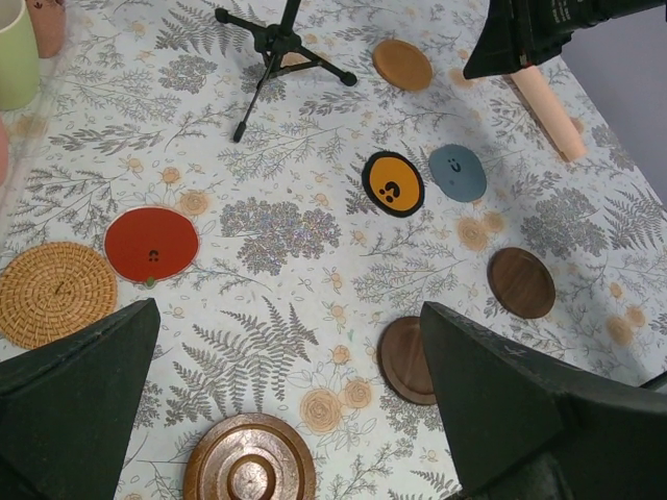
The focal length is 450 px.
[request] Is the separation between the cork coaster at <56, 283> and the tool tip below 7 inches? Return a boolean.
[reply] false
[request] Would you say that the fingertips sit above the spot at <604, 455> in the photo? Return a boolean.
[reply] true
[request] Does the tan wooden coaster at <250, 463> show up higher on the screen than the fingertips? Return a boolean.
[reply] false
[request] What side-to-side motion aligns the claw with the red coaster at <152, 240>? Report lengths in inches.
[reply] 5 to the left
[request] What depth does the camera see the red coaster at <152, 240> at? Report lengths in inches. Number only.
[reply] 17
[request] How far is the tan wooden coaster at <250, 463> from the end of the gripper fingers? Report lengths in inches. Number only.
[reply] 11
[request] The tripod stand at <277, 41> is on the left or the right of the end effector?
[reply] left
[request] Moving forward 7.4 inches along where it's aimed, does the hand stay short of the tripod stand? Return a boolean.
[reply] true
